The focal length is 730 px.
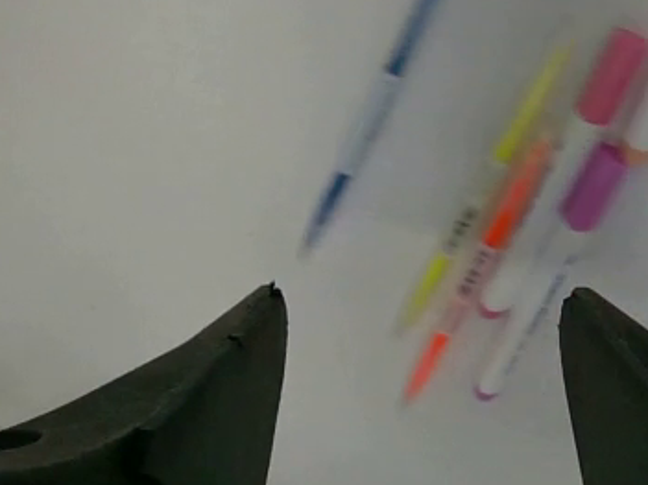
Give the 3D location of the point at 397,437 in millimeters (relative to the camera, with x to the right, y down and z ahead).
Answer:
(35, 91, 344)

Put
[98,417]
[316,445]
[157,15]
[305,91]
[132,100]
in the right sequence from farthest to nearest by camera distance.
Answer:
[316,445], [132,100], [157,15], [305,91], [98,417]

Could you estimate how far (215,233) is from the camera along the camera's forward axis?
354mm

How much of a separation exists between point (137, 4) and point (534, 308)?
0.211 metres

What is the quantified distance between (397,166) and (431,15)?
0.200 ft

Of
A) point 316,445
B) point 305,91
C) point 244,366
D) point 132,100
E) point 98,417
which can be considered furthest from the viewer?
point 316,445

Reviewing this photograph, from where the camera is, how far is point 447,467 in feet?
1.099

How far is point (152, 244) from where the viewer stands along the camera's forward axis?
0.382m

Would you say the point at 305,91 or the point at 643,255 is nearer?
the point at 643,255

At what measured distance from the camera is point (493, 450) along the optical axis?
316 millimetres

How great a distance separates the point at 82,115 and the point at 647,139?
0.878 ft

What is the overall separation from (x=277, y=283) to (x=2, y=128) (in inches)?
7.09

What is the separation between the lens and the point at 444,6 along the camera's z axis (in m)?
0.245

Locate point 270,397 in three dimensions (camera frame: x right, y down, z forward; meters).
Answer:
(-0.009, 0.028, 0.136)

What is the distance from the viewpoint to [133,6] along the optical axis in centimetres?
32.3

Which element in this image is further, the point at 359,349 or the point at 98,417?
the point at 359,349

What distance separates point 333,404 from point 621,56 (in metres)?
0.217

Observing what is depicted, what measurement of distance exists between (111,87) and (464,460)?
0.236m

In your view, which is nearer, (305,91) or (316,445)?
(305,91)

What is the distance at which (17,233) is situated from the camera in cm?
44.3

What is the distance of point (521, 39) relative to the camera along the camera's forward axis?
0.234 metres

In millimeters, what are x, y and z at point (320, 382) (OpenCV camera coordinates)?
(-1, 67, 357)

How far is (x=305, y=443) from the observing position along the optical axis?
1.255 feet
